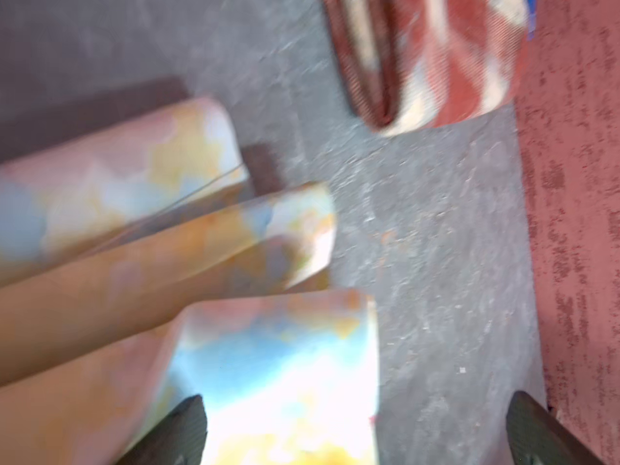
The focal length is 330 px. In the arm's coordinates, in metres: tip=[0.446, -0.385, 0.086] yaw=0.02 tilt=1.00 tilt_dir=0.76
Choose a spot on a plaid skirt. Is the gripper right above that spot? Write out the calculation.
Plaid skirt: pixel (429, 29)
Going straight down, the gripper lands at: (300, 395)
Offset right in the picture ~ 0.081 m
Offset up in the picture ~ 0.164 m
Picture right, in the arm's axes = (cos(yaw), sin(yaw)) = (cos(0.02), sin(0.02)) = (1.000, 0.020)
Picture up, in the arm's axes = (-sin(yaw), cos(yaw)) = (-0.020, 1.000)
Move = offset right * picture right + offset up * picture up = 0.081 * (1.000, 0.020) + 0.164 * (-0.020, 1.000) = (0.078, 0.166) m
Goal = tip + move = (0.446, -0.385) + (0.078, 0.166) = (0.524, -0.219) m
Distance to move = sqrt(0.078**2 + 0.166**2) = 0.183 m
Lined up (within 0.02 m)? 0.183 >= 0.02, so no
